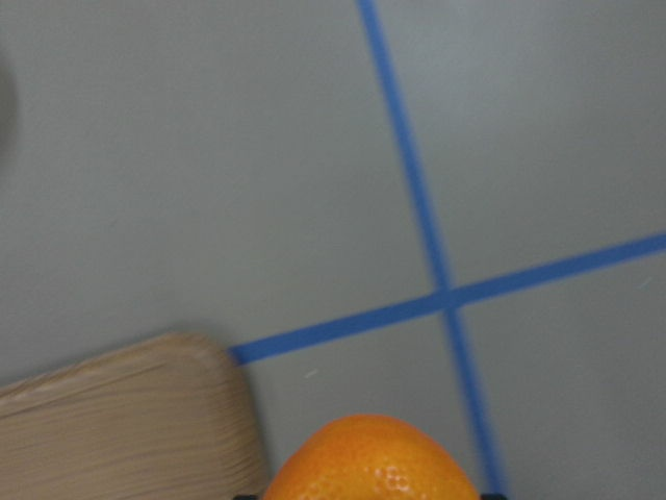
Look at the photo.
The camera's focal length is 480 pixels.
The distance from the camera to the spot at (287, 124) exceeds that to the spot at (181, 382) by 42 millimeters.
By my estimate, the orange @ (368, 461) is 154 millimeters from the camera.
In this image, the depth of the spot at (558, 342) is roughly 257 millimeters.
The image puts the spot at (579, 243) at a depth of 269 millimeters.
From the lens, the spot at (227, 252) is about 257 millimeters away.
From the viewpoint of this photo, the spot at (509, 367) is 253 millimeters away.
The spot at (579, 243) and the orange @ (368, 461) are 185 millimeters apart.
